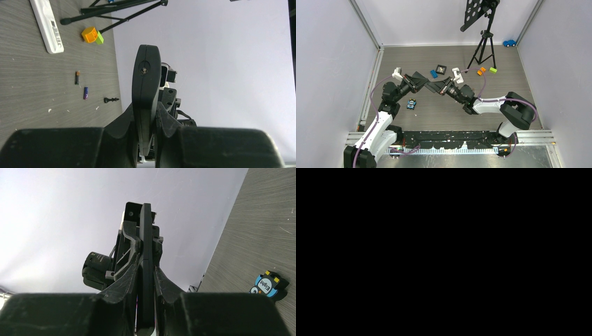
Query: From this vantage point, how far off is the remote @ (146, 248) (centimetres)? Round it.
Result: 14 cm.
